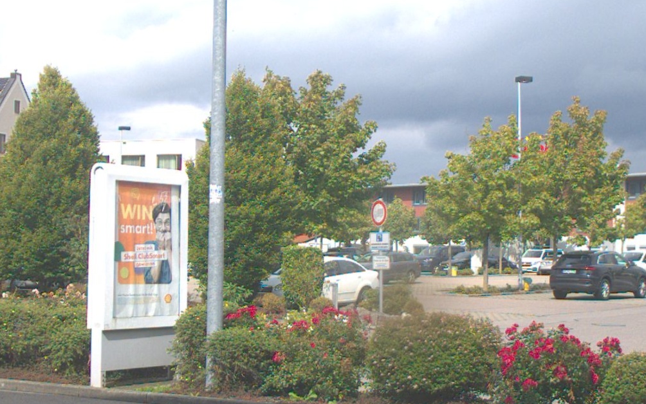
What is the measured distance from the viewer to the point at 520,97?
42283 millimetres

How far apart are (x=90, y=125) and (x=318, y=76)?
7527 millimetres

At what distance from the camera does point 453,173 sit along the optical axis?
134 feet

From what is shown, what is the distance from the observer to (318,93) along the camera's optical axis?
1311 inches

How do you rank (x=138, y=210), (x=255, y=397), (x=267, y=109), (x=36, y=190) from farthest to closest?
(x=36, y=190), (x=267, y=109), (x=138, y=210), (x=255, y=397)

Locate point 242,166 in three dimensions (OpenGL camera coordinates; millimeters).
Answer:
(-2042, 866, -26471)

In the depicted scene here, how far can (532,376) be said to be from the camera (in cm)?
948

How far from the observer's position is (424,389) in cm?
1044

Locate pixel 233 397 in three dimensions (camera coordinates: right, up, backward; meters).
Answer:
(-0.96, -2.03, -11.17)

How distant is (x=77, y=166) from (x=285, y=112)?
684 centimetres

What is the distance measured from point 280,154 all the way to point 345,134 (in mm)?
4620

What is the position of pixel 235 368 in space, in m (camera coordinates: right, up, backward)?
(-0.99, -1.79, -11.61)

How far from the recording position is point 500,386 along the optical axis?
9777 mm

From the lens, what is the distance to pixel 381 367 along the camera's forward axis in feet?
34.4

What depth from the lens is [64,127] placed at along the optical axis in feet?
108

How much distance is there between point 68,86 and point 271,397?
24554mm

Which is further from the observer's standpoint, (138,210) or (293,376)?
(138,210)

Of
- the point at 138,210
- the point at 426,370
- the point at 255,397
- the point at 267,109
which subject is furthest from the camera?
the point at 267,109

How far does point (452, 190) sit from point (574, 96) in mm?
7160

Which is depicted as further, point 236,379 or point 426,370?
point 236,379

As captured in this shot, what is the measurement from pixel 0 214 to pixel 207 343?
890 inches

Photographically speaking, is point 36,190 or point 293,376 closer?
point 293,376

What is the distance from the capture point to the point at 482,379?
33.9 feet
